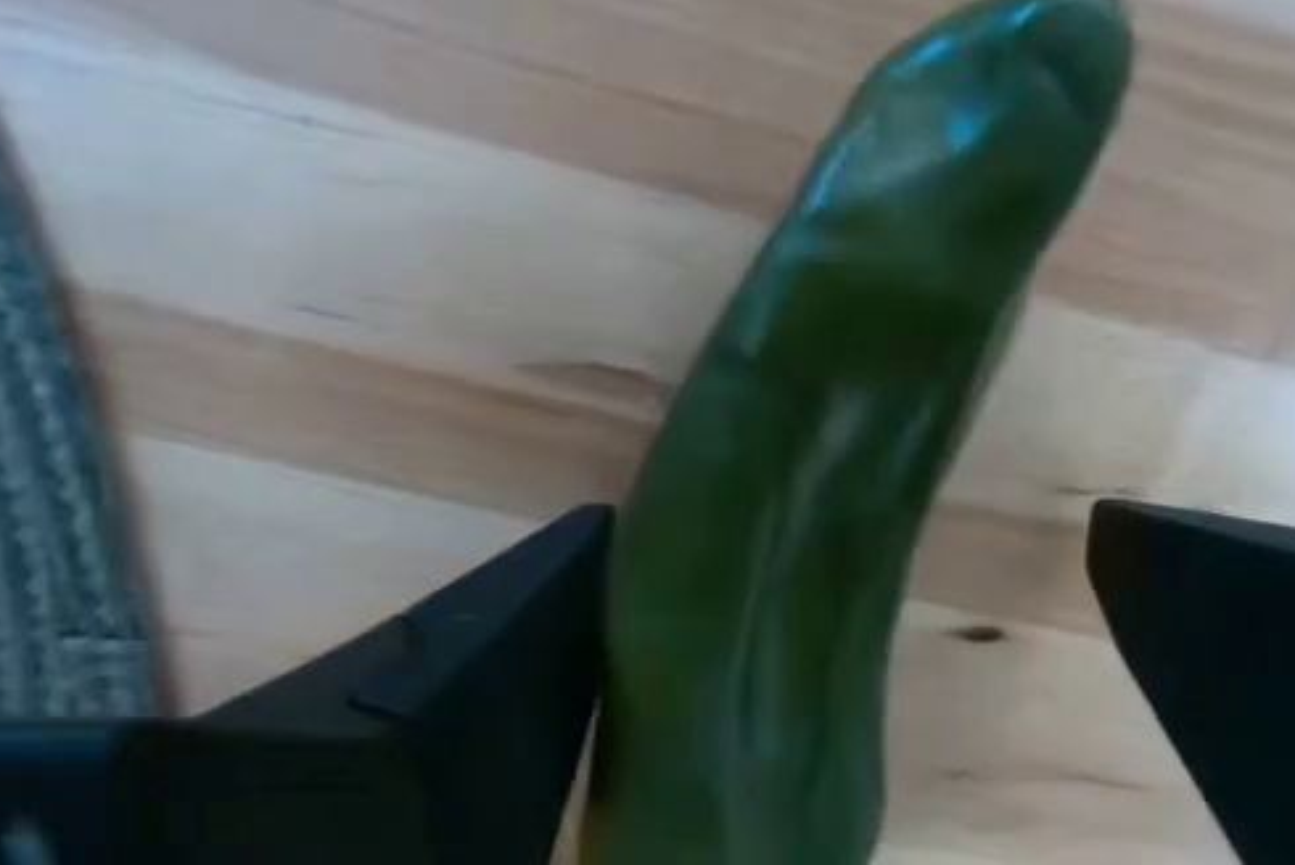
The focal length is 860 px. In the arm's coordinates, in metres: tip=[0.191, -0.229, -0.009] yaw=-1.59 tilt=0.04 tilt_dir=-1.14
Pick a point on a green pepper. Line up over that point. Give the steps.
Green pepper: at (828, 392)
Where the gripper would land: (859, 536)
Error right in the image ≈ -0.007 m
Error up in the image ≈ 0.028 m
Image right, in the arm's axes = (cos(yaw), sin(yaw)) = (cos(-1.59), sin(-1.59)) = (-0.019, -1.000)
Image up, in the arm's axes = (-sin(yaw), cos(yaw)) = (1.000, -0.019)
Move = error right · image right + error up · image up = -0.007 · (-0.019, -1.000) + 0.028 · (1.000, -0.019) = (0.028, 0.006) m
New position = tip + move = (0.191, -0.229) + (0.028, 0.006) = (0.219, -0.223) m
Length of the move = √(0.028² + 0.006²) = 0.029 m
Lined up already (within 0.02 m)? 0.029 ≥ 0.02, so no
